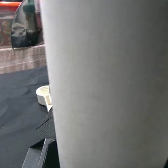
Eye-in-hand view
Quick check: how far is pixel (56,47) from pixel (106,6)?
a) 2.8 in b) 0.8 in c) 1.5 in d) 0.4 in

b)

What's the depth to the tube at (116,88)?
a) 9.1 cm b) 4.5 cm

b)

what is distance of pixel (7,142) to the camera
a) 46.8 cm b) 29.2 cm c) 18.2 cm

b)

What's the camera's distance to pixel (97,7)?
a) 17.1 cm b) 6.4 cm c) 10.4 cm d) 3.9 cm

d)

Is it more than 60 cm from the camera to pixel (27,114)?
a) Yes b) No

b)

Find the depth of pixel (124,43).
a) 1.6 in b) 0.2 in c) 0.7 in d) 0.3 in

a)

